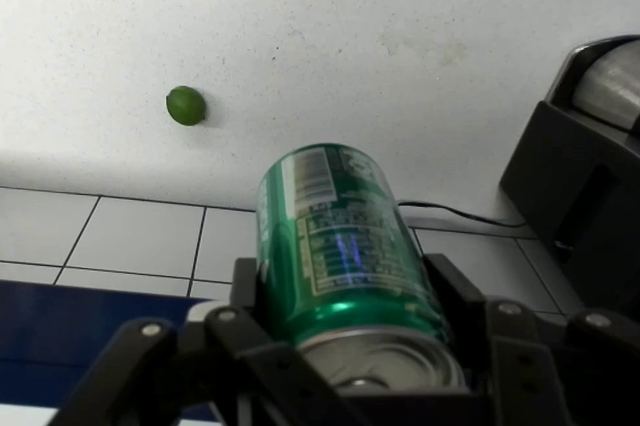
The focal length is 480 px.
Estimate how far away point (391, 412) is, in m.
0.088
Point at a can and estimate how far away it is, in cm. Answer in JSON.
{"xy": [347, 294], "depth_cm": 12.6}
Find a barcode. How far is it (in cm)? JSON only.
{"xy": [313, 174], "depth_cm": 17.1}
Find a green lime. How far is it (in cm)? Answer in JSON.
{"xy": [184, 100], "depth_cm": 75.2}
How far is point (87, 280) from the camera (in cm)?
74.0
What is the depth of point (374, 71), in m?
0.756
